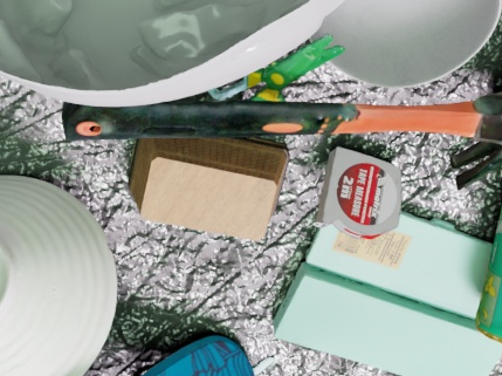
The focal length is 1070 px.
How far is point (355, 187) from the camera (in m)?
0.795
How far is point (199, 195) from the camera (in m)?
0.747
